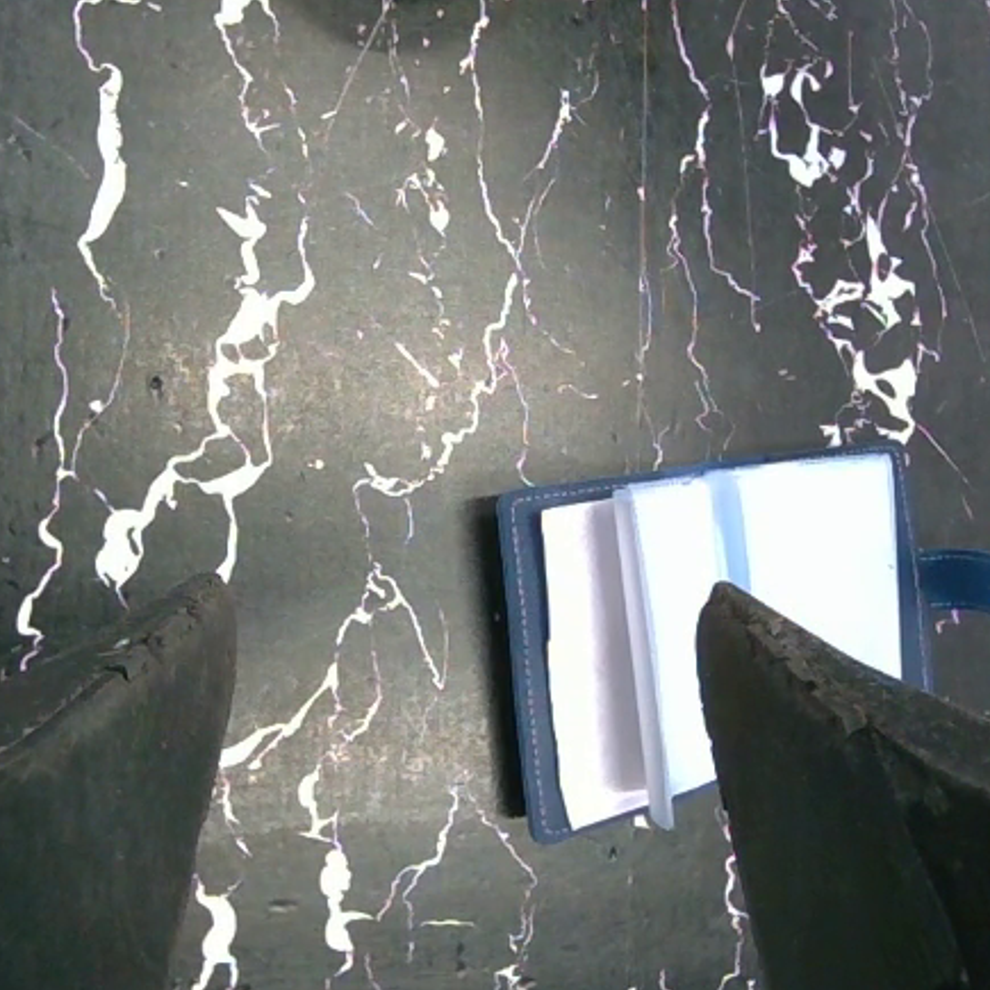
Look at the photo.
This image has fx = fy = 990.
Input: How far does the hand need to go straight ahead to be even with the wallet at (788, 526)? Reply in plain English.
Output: The wallet at (788, 526): 10.7 cm.
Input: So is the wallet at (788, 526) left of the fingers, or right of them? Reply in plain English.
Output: Right!
